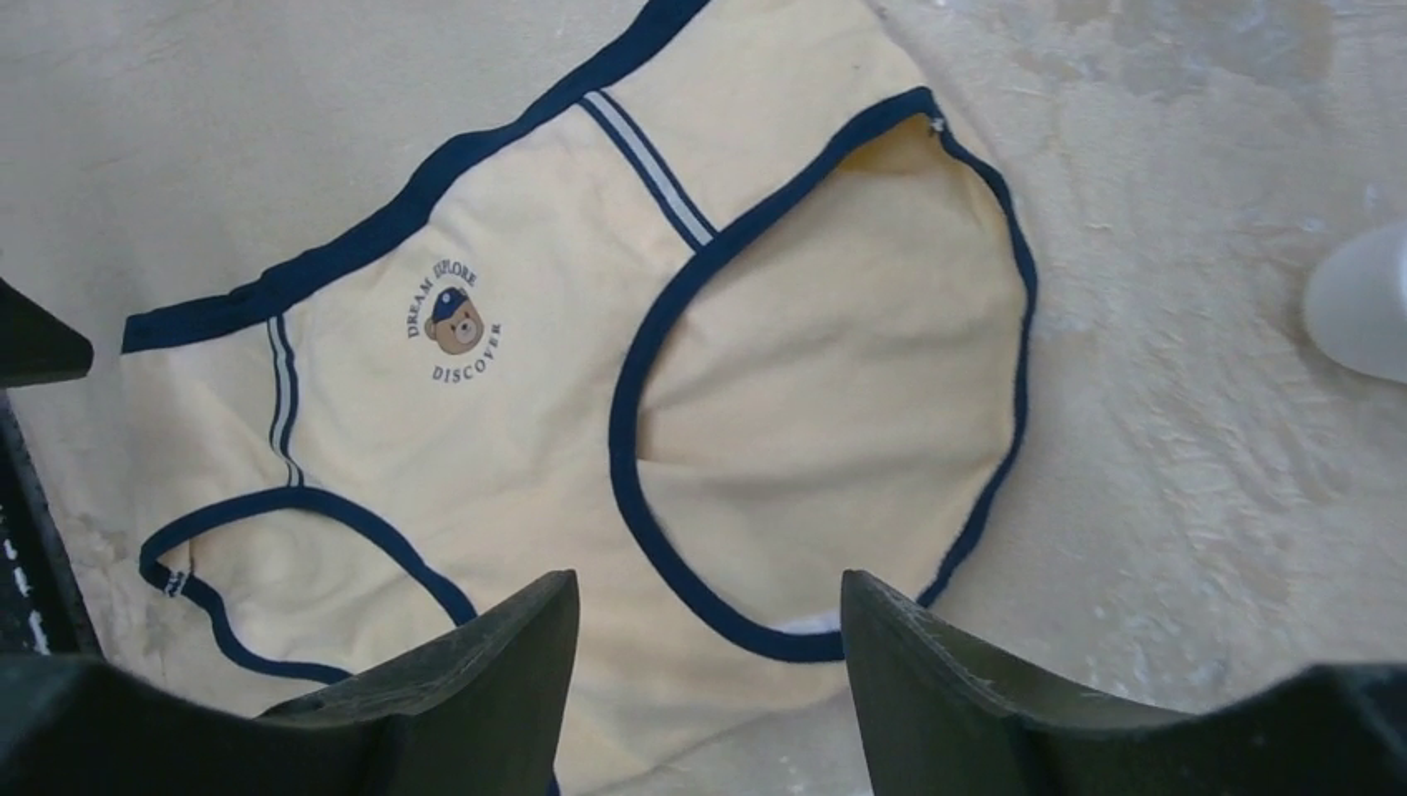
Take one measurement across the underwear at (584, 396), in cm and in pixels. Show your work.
Real size: about 20.8 cm
Endpoints: (435, 152), (774, 708)
Apparent size = sqrt((774 - 435)^2 + (708 - 152)^2) = 651 px
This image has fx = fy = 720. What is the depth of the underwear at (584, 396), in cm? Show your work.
Depth = focal length * real size / apparent size = 720 * 20.8 / 651 = 23.0 cm
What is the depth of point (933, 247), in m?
0.200
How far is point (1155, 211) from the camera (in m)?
0.185
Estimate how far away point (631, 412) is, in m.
0.221
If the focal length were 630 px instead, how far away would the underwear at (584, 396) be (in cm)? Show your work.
Depth = focal length * real size / apparent size = 630 * 20.8 / 651 = 20.1 cm
